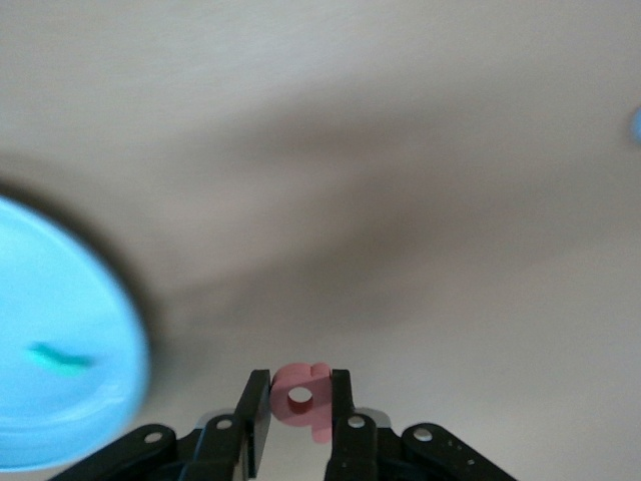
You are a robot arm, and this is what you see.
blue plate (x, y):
(50, 401)
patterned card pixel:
Not in this picture
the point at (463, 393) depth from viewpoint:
277 millimeters
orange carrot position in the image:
No orange carrot in this image
